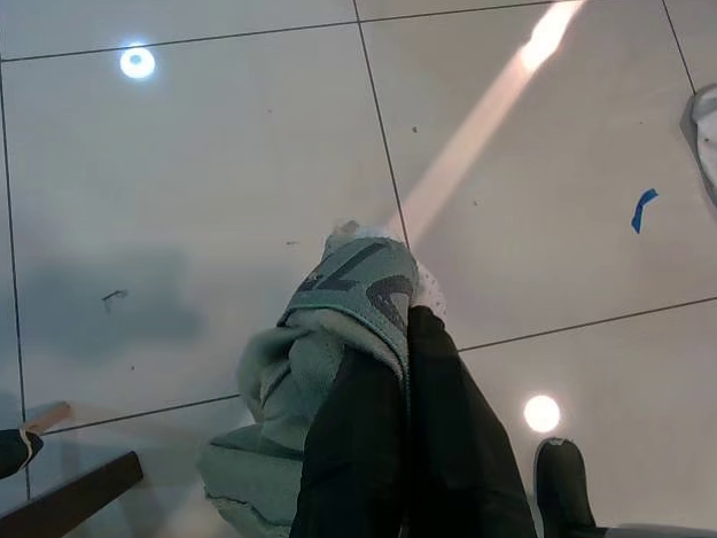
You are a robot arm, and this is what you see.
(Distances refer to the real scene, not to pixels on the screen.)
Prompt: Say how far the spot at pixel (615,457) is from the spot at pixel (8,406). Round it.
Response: 0.85 m.

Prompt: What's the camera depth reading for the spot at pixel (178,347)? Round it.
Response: 0.65 m.

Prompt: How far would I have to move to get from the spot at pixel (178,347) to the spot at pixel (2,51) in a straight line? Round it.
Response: 0.53 m.

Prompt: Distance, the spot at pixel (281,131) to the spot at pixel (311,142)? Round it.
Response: 0.05 m.

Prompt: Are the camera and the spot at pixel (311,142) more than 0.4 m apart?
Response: Yes.

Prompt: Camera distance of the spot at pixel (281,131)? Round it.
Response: 0.72 m.

